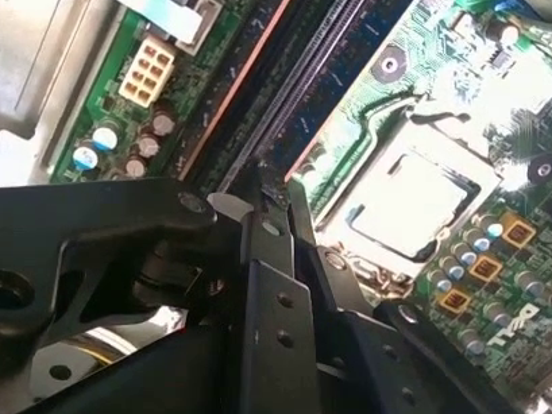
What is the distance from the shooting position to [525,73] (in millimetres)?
185

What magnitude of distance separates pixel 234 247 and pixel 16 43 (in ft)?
0.40

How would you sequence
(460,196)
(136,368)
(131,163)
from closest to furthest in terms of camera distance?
(136,368) < (131,163) < (460,196)

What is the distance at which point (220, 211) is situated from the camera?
0.12 meters

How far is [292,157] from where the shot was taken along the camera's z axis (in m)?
0.17

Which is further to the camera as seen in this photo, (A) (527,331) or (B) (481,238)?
(A) (527,331)

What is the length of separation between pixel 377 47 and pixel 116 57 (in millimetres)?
81

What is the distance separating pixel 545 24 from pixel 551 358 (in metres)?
0.17

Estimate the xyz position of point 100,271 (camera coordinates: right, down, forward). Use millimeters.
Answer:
(-31, 12, 93)

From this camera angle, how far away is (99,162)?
0.18 metres

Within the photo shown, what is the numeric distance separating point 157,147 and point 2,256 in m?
0.10

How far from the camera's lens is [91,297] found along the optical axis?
95mm

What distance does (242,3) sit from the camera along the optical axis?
162mm

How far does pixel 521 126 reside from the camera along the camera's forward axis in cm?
19.4

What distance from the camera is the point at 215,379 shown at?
0.08 metres

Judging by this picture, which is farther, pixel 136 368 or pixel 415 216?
pixel 415 216

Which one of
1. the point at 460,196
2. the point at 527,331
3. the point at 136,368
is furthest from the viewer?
the point at 527,331

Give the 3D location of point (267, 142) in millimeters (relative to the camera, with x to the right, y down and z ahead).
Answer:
(-3, -21, 178)

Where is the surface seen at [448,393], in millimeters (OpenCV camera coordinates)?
(31, 34, 98)

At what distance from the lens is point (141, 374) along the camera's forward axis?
7.3cm

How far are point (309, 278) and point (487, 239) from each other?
11.9 cm

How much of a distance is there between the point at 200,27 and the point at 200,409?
0.385ft
